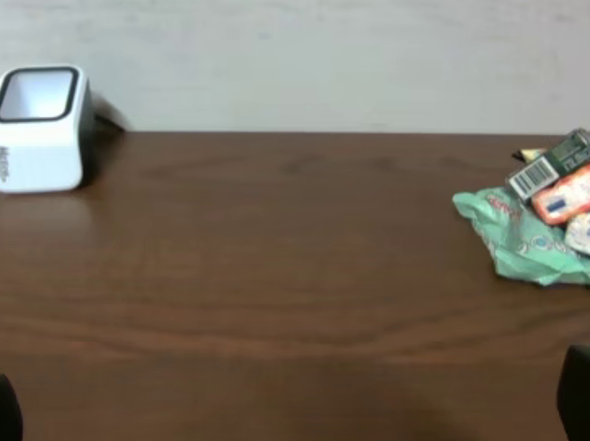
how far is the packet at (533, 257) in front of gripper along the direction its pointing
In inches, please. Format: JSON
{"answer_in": 9.8}
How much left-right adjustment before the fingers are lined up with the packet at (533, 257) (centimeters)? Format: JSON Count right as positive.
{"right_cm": 17.8}
